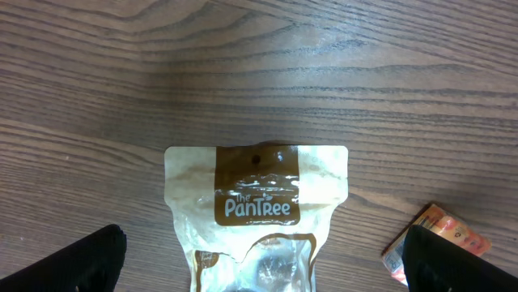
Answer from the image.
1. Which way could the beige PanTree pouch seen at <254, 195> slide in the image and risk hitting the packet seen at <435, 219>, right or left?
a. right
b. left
a. right
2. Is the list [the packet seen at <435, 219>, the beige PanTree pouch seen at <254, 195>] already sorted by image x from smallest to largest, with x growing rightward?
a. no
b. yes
a. no
